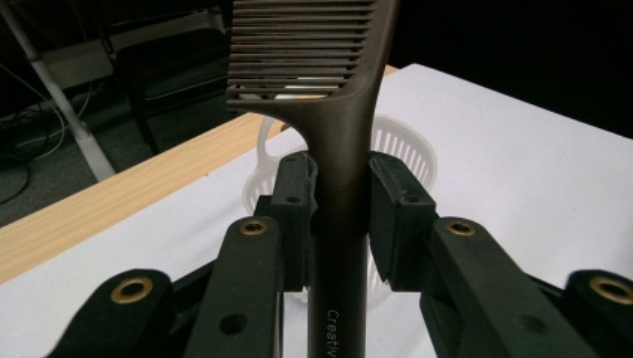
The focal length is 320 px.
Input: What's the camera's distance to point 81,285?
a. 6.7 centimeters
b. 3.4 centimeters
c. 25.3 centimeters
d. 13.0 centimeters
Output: c
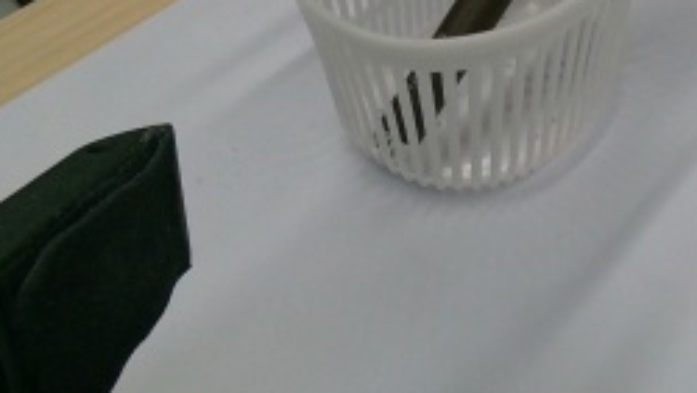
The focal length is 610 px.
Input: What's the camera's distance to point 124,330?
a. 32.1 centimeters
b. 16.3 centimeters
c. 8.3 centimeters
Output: c
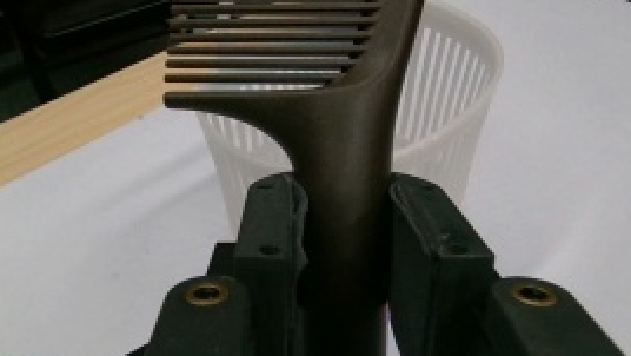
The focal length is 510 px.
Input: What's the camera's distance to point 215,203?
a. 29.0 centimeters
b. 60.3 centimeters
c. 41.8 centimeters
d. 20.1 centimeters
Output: a
